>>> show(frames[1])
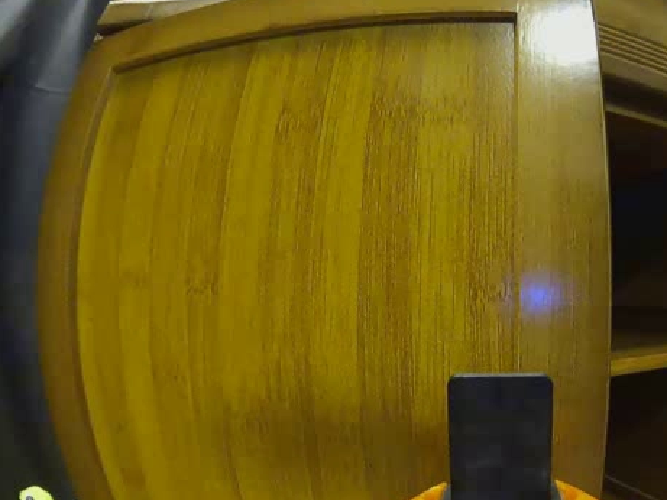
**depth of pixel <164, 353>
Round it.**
17 centimeters

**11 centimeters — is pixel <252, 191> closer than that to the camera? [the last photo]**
Nope

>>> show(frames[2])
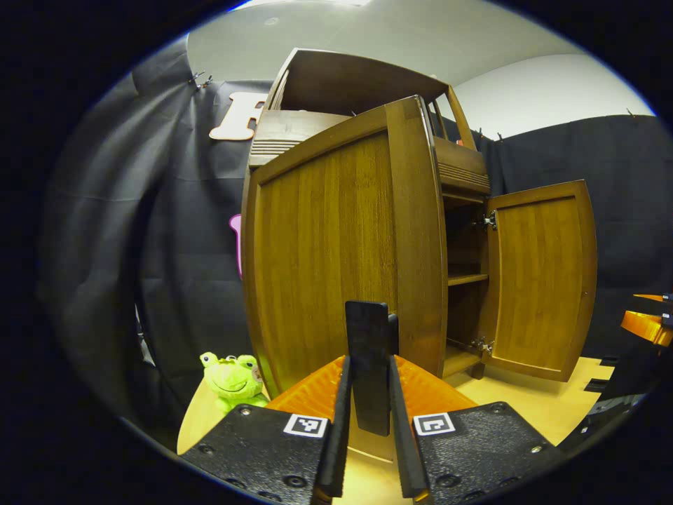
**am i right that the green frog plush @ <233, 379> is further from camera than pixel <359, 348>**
Yep

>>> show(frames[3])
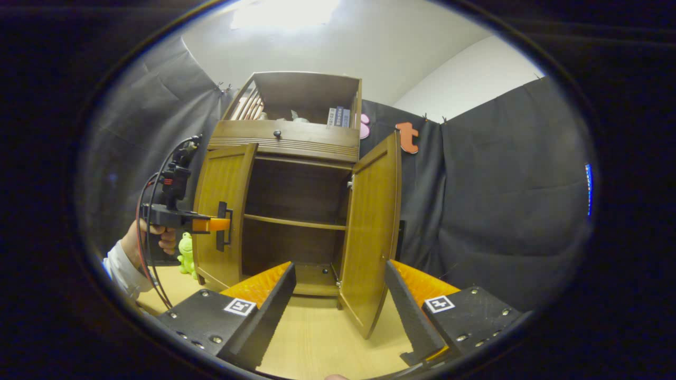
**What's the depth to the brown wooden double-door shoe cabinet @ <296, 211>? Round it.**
83 centimeters

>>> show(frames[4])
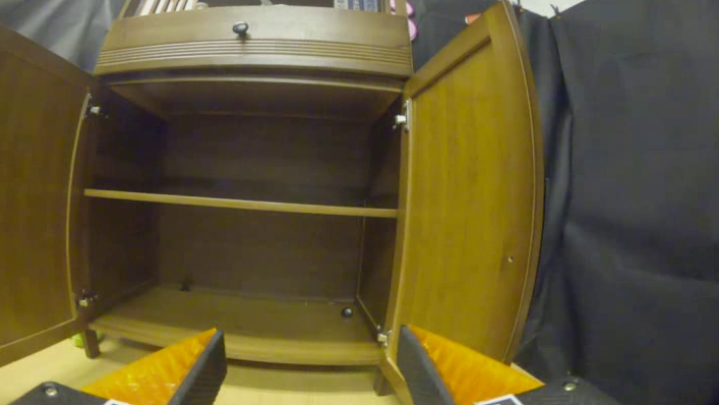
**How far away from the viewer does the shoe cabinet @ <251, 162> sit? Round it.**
77 centimeters

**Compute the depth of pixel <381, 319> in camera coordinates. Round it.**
56 centimeters

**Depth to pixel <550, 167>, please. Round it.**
98 centimeters

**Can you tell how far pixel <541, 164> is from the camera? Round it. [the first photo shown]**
15 centimeters

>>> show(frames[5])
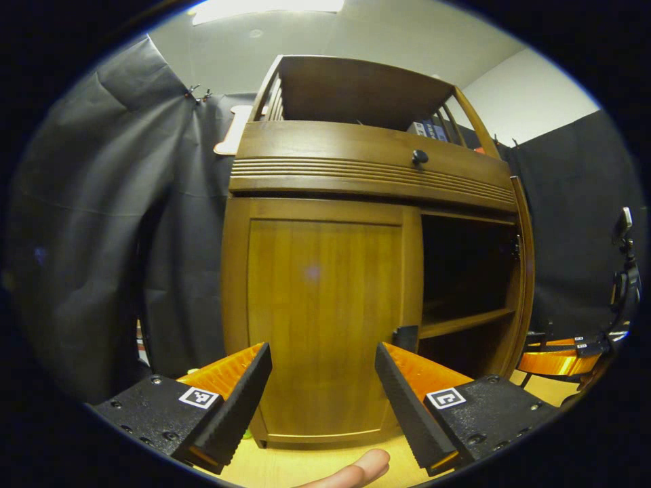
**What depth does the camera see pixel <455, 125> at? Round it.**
50 centimeters

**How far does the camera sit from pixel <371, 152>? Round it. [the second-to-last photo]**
79 centimeters

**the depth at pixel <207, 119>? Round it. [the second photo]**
61 centimeters

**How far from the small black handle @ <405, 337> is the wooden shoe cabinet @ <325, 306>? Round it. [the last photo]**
11 centimeters

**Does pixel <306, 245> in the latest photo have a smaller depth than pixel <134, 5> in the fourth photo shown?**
Yep

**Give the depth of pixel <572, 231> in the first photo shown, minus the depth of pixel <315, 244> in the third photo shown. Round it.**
-70 centimeters

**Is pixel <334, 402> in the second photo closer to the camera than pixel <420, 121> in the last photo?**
Yep

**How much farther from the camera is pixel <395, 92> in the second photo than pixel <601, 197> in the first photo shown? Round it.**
46 centimeters

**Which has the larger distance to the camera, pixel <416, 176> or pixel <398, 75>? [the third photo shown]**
Pixel <398, 75>

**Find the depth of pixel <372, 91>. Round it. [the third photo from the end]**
216 centimeters

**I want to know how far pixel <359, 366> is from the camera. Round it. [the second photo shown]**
13 centimeters

